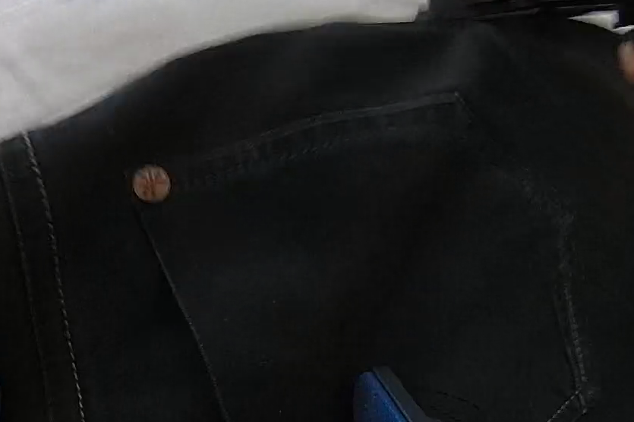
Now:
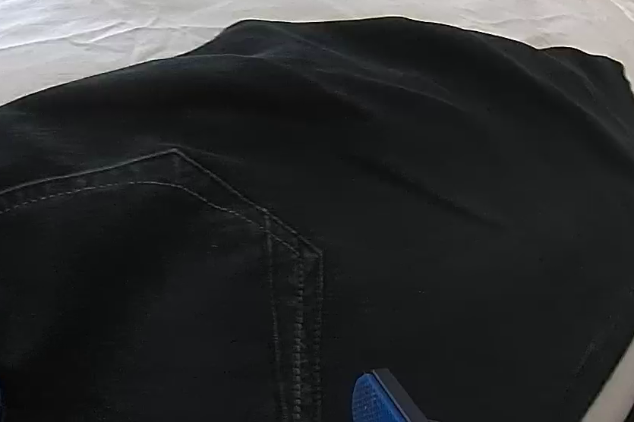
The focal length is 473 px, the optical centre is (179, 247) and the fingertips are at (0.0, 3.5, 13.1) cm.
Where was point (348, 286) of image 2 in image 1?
[595, 257]
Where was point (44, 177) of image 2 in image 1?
[341, 115]
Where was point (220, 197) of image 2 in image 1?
[494, 155]
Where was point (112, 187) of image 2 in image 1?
[410, 135]
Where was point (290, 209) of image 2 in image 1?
[550, 171]
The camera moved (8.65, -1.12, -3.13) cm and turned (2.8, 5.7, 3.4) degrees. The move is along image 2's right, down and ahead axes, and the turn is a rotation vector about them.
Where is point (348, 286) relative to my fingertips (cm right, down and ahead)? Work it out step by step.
Same point in image 1: (595, 257)
Lens distortion: too large to triangulate
Depth ≈ 17.1 cm
Right of the camera ≈ 6.4 cm
Down from the camera ≈ 1.5 cm
From the fingertips = (right, down, depth) − fingertips = (6.4, 1.5, 17.1) − (0.0, 3.5, 13.1) = (6.4, -2.0, 4.0) cm
Is that point where the fingertips would close? no
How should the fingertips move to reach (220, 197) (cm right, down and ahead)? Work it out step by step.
Same point in image 1: (494, 155)
Lens distortion: too large to triangulate
Depth ≈ 17.7 cm
Right of the camera = (x − centre x) × depth / focal length = (220 − 179) × 17.7 / 473 = 1.5 cm
Down from the camera = (y − centre y) × depth / focal length = (197 − 247) × 17.7 / 473 = -1.9 cm
From the fingertips = (right, down, depth) − fingertips = (1.5, -1.9, 17.7) − (0.0, 3.5, 13.1) = (1.5, -5.4, 4.6) cm
Is that point where the fingertips would close? no
